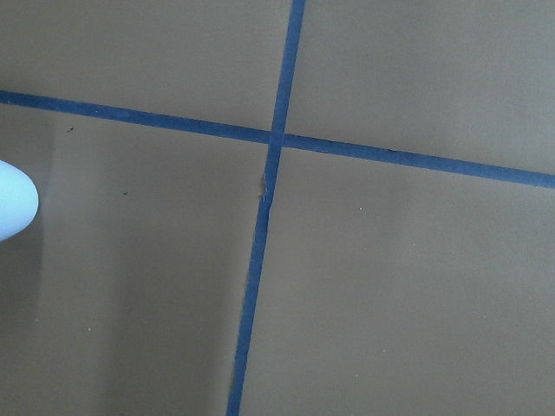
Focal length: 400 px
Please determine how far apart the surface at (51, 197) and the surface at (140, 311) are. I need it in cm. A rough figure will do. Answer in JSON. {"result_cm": 11}
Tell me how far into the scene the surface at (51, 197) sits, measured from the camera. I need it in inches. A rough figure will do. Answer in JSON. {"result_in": 12}
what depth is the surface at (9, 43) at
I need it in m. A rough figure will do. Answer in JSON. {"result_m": 0.31}
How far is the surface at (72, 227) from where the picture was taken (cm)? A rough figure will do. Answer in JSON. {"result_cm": 31}
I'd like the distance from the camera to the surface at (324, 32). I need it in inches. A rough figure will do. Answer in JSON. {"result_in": 12}
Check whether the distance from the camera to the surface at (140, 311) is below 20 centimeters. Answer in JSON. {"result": false}
